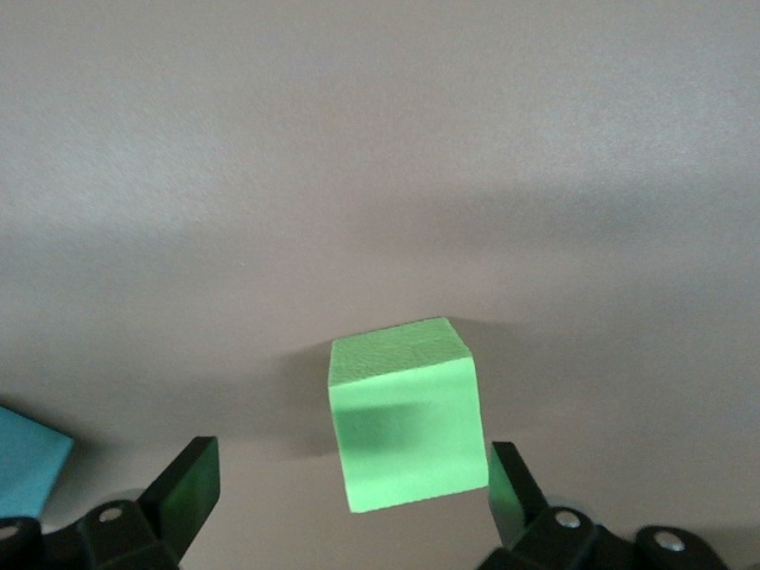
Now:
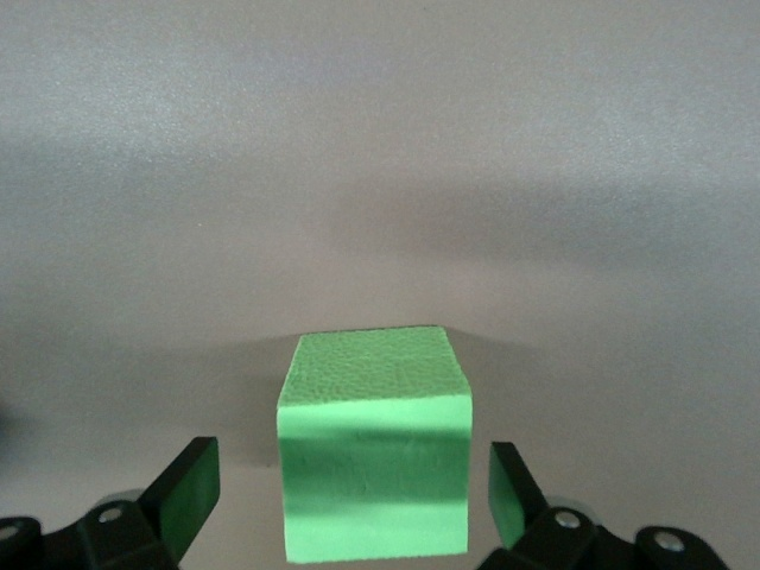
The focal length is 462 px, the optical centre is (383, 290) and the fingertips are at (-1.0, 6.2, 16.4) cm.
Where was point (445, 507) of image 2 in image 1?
[466, 449]
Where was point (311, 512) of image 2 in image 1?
[365, 468]
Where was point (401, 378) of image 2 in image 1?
[418, 355]
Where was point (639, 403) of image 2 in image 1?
[616, 357]
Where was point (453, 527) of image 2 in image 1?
[475, 465]
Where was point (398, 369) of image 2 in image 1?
[415, 350]
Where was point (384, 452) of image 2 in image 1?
[413, 411]
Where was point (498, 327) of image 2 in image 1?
[491, 310]
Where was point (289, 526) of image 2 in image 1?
[350, 486]
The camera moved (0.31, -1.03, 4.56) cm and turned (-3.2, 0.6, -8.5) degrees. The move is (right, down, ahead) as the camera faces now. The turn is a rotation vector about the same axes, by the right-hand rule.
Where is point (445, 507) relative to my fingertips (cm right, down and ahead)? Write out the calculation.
In image 1: (466, 449)
Lens distortion: small
With the camera's turn undone = (466, 449) rotated by (3.2, -0.6, 8.5) degrees = (438, 430)
Disparity in y = 430 - 507 = -77 px
Pixels from centre = 430 - 290 = 140 px
Depth = (focal length · move down - pixels from centre · move ahead) / disparity = (462 · (-1.03) - 140 · 4.56) / (-77) = (-475.86 - 638.4) / (-77) = -1114.26 / (-77) = 14.5 cm
Right of the camera = (x - centre x) · depth / focal length = (445 - 383) · 14.5 / 462 = 1.9 cm
Down from the camera = (y - centre y) · depth / focal length = (507 - 290) · 14.5 / 462 = 6.8 cm
From the fingertips = (right, down, depth) - fingertips = (1.9, 6.8, 14.5) - (-1.0, 6.2, 16.4) = (2.9, 0.6, -1.9) cm
Is that point where the fingertips would close? maybe
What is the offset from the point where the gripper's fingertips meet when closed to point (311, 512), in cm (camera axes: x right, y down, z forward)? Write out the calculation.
In image 1: (365, 468)
Lens distortion: small
With the camera's turn undone = (365, 468) rotated by (3.2, -0.6, 8.5) degrees = (337, 434)
Disparity in y = 434 - 512 = -78 px
Pixels from centre = 434 - 290 = 144 px
Depth = (focal length · move down - pixels from centre · move ahead) / disparity = (462 · (-1.03) - 144 · 4.56) / (-78) = (-475.86 - 656.64) / (-78) = -1132.5 / (-78) = 14.5 cm
Right of the camera = (x - centre x) · depth / focal length = (311 - 383) · 14.5 / 462 = -2.3 cm
Down from the camera = (y - centre y) · depth / focal length = (512 - 290) · 14.5 / 462 = 7.0 cm
From the fingertips = (right, down, depth) - fingertips = (-2.3, 7.0, 14.5) - (-1.0, 6.2, 16.4) = (-1.3, 0.8, -1.9) cm
Is that point where the fingertips would close? yes
